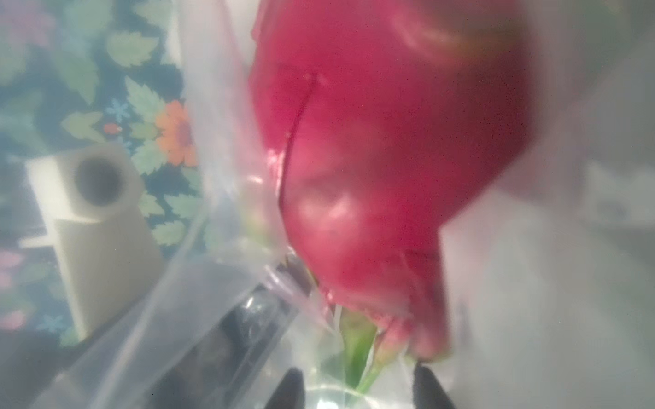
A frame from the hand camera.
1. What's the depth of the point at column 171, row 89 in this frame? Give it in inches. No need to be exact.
21 in.
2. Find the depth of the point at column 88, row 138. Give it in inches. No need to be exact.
20 in.
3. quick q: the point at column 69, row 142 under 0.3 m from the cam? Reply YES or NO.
NO.
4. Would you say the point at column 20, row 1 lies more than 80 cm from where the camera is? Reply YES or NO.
NO.
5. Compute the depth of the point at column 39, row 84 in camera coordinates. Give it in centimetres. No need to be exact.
48 cm.
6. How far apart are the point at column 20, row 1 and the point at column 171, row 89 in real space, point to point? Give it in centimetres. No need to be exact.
19 cm.
